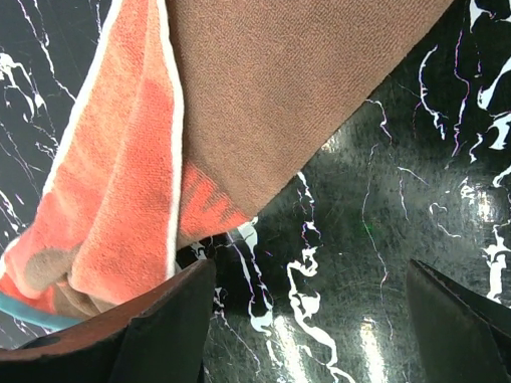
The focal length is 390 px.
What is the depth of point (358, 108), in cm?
18.5
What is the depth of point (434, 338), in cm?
11.4
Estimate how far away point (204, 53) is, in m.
0.199
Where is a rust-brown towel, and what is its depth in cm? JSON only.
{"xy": [225, 73], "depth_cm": 20.3}
